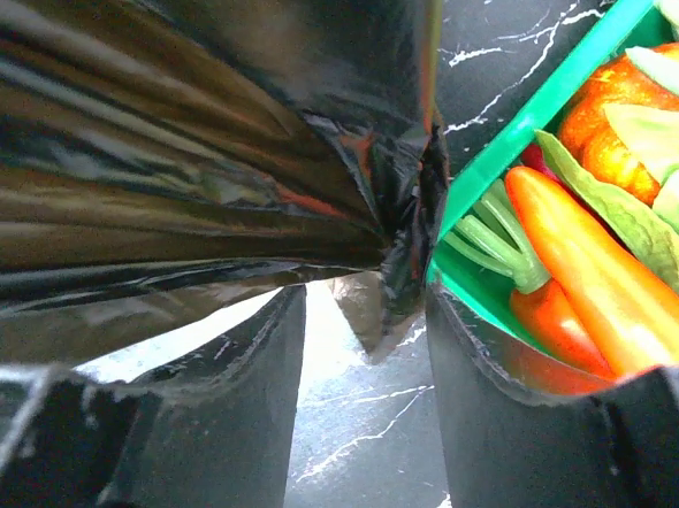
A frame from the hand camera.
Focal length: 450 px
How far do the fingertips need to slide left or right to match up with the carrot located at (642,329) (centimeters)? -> right: 10.6 centimeters
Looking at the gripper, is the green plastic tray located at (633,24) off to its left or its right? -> right
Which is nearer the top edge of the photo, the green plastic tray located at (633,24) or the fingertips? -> the green plastic tray located at (633,24)
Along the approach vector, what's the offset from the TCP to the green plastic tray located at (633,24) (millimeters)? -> approximately 90 millimeters
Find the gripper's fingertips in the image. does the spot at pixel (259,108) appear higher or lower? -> higher
